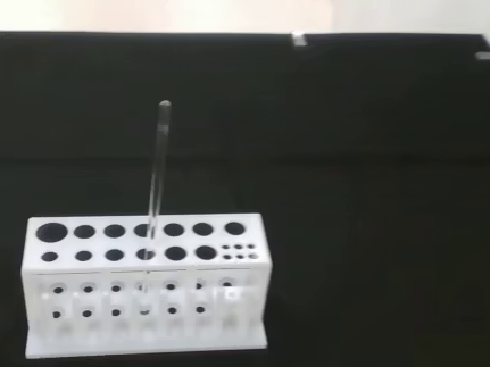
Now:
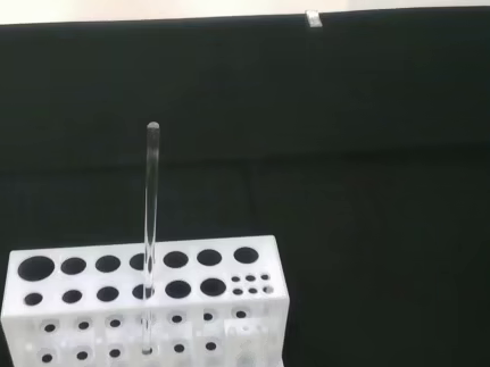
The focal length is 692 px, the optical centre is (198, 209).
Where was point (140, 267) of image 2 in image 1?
[143, 234]
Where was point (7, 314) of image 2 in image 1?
[27, 267]
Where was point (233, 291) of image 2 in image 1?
[223, 256]
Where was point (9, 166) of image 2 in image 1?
[21, 153]
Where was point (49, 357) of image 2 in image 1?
[58, 313]
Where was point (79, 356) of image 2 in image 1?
[84, 313]
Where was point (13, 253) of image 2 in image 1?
[31, 220]
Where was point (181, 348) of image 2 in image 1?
[174, 310]
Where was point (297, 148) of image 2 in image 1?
[280, 148]
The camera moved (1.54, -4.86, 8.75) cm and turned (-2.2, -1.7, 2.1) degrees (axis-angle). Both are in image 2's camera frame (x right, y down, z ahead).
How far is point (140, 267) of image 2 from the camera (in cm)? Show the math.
In image 1: (143, 234)
Lens distortion: small
Corrected for the turn = (143, 234) rotated by (2.2, 1.7, -2.1) degrees = (164, 209)
Shift in y = 209 - 267 = -58 px
Pixels from centre = 209 - 209 = 0 px
Depth = (focal length × move down - pixels from centre × move ahead) / shift = (692 × (-4.86) - 0 × 8.75) / (-58) = (-3363.12 - 0) / (-58) = -3363.12 / (-58) = 58.0 cm
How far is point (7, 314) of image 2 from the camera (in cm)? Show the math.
In image 1: (27, 267)
Lens distortion: small
Corrected for the turn = (27, 267) rotated by (2.2, 1.7, -2.1) degrees = (51, 246)
Shift in y = 246 - 314 = -68 px
Pixels from centre = 246 - 209 = 37 px
Depth = (focal length × move down - pixels from centre × move ahead) / shift = (692 × (-4.86) - 37 × 8.75) / (-68) = (-3363.12 - 323.75) / (-68) = -3686.87 / (-68) = 54.2 cm
